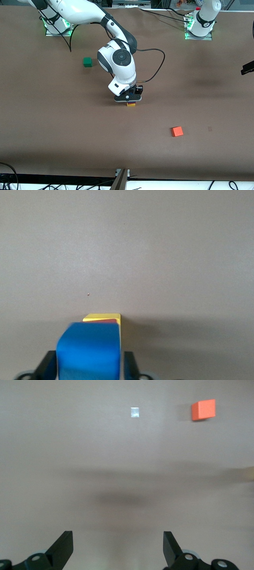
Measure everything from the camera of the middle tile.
1. In this picture, how far from the camera is the blue cube at 89,361 in cm?
Depth: 14.2 centimetres.
2. how much to move the arm left or right and up or down so it lines up with the blue cube at 89,361
Give it in cm.
Move 0.0 centimetres left and 1.1 centimetres up to align with the blue cube at 89,361.
